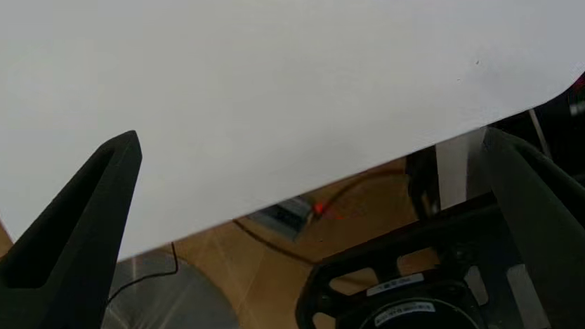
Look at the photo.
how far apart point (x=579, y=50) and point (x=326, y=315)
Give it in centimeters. 24.6
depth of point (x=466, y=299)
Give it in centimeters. 30.7
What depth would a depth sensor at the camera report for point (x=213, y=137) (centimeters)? 30.6
